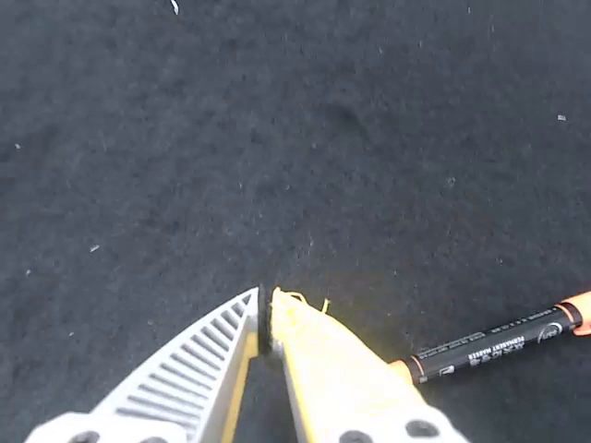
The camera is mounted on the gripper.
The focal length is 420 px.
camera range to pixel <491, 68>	22.1 cm.
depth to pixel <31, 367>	14.6 cm.
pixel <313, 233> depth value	17.6 cm.
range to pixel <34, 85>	18.6 cm.
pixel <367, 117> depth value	20.2 cm.
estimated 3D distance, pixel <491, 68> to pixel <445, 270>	11.7 cm.
